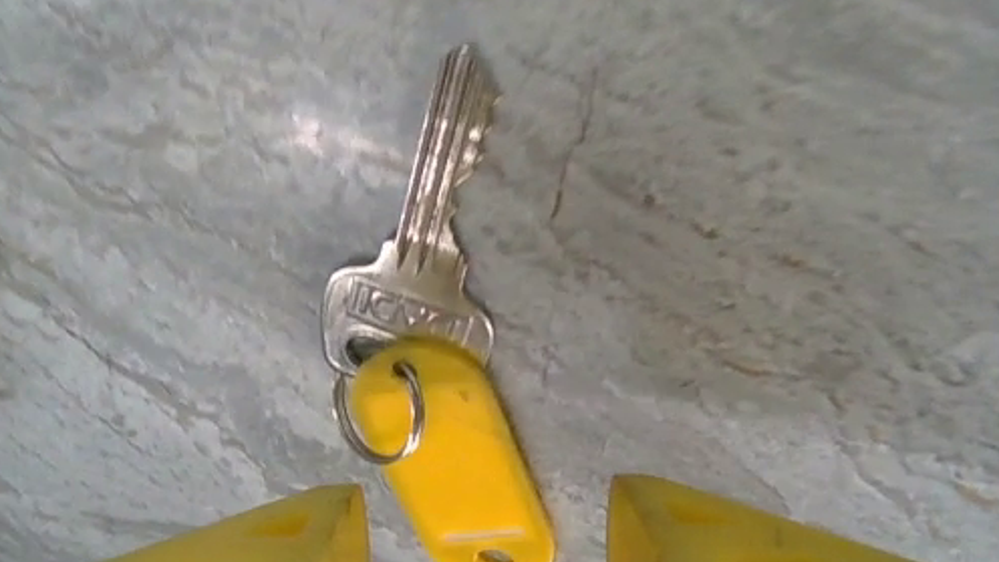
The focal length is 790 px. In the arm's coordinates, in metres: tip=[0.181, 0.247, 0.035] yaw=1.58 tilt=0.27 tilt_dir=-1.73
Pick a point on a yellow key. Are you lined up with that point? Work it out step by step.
Yellow key: at (448, 442)
Where the gripper would land: (529, 402)
Offset right in the image ≈ -0.012 m
Offset up in the image ≈ -0.006 m
Image right, in the arm's axes = (cos(yaw), sin(yaw)) = (cos(1.58), sin(1.58)) = (-0.009, 1.000)
Image up, in the arm's axes = (-sin(yaw), cos(yaw)) = (-1.000, -0.009)
Move = offset right · image right + offset up · image up = -0.012 · (-0.009, 1.000) + (-0.006) · (-1.000, -0.009) = (0.006, -0.012) m
New position = tip + move = (0.181, 0.247) + (0.006, -0.012) = (0.187, 0.235) m
Distance to move = √(0.006² + (-0.012)²) = 0.013 m
Lined up (within 0.02 m)? 0.013 < 0.02, so yes
